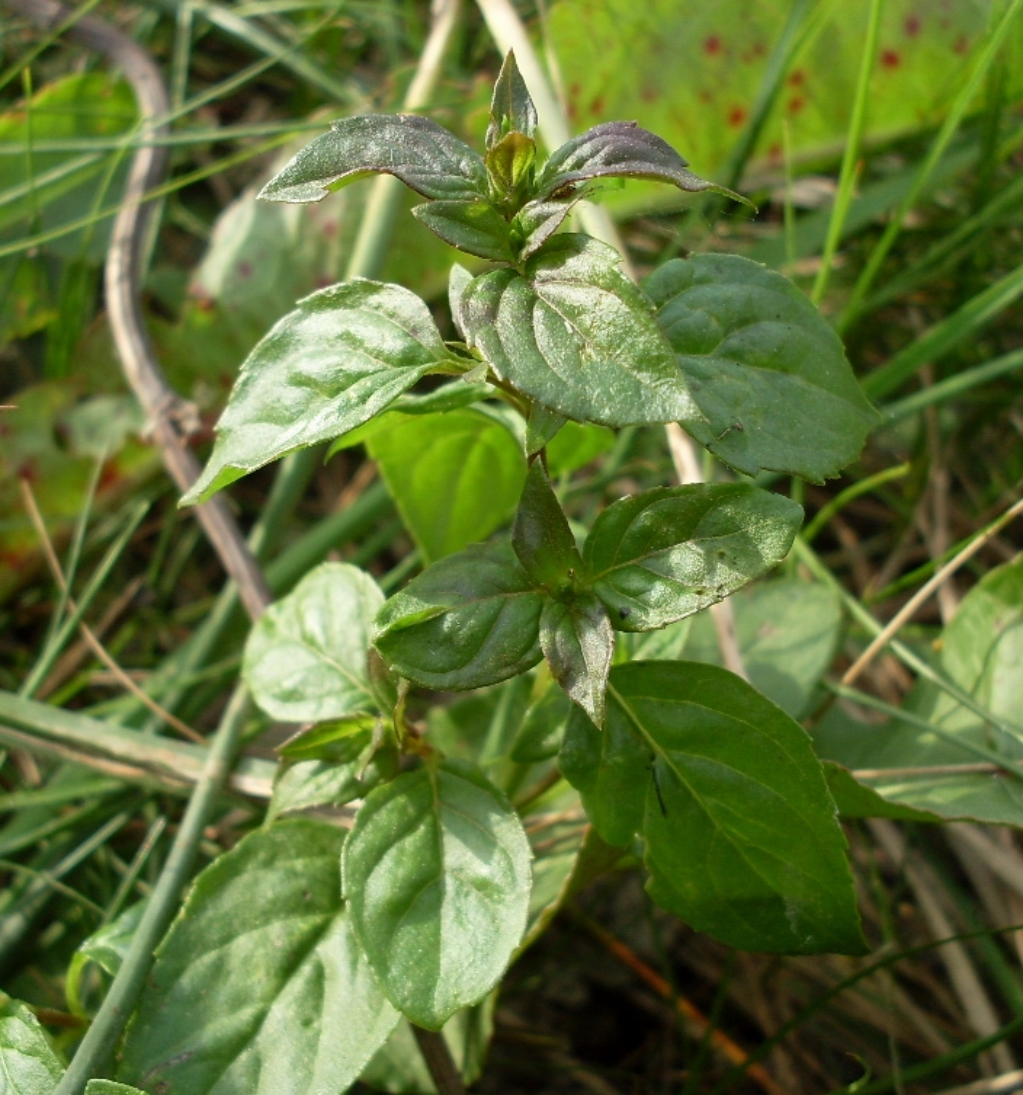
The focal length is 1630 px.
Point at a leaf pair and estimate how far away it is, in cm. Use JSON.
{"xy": [474, 181], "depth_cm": 16.1}
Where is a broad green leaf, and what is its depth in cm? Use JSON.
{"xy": [718, 807], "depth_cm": 17.3}
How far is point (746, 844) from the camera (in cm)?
17.2
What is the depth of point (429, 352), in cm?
16.4
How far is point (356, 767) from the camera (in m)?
0.183
